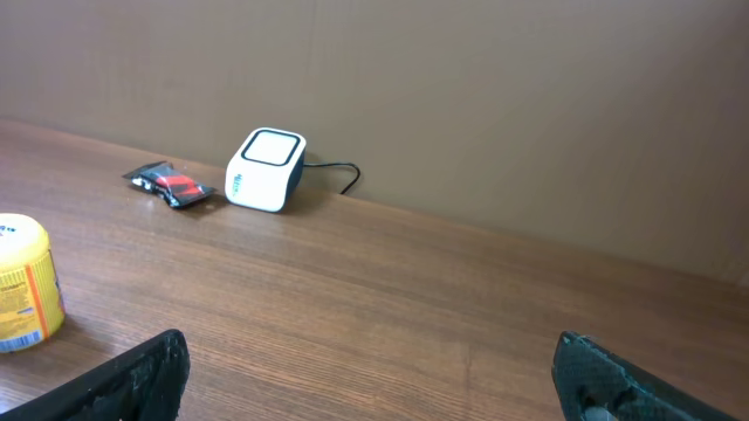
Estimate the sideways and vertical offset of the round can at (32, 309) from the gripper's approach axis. It's 0.250 meters left and 0.111 meters down.
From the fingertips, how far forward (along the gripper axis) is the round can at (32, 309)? The round can at (32, 309): 0.148 meters.
